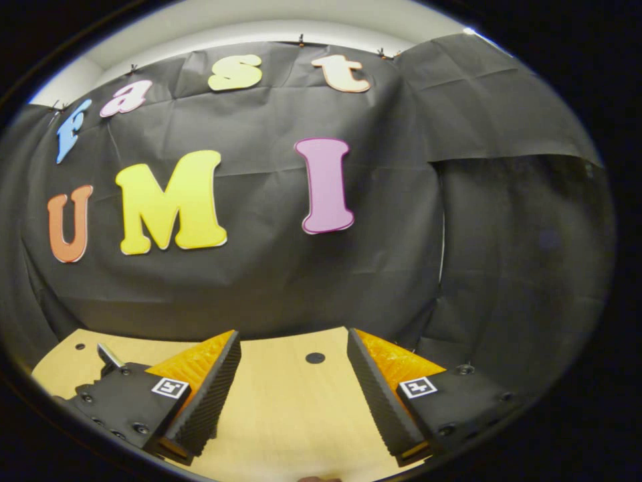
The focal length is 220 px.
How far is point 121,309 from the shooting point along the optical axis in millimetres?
477

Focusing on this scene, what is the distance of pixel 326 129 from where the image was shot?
2.300ft

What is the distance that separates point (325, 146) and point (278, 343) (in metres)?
0.778

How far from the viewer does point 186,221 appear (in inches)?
22.09

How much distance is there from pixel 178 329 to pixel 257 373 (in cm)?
34.5

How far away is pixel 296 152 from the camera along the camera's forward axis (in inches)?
26.34

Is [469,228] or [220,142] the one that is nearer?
[220,142]

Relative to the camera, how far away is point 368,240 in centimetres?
77.2

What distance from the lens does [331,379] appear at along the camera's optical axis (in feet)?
1.464

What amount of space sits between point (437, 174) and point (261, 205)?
32.40 inches

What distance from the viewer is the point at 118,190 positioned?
465 millimetres

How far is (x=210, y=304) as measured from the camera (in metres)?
0.601

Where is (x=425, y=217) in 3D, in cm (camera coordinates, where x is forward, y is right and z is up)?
(84.7, 45.1, 11.3)

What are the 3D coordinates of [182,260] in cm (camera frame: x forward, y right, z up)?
(56.1, -42.3, -6.7)

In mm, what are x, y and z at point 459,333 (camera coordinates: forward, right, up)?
(772, 663, -471)

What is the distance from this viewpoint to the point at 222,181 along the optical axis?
23.44 inches

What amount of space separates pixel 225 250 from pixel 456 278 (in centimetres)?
93.5

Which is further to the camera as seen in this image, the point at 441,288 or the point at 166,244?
the point at 441,288

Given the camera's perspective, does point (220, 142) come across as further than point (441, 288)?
No

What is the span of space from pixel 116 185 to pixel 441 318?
4.840ft

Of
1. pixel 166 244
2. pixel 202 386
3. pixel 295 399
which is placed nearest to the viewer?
pixel 202 386

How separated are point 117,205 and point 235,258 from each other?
48.2 cm

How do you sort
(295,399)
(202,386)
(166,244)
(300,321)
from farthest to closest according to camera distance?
(300,321), (166,244), (295,399), (202,386)
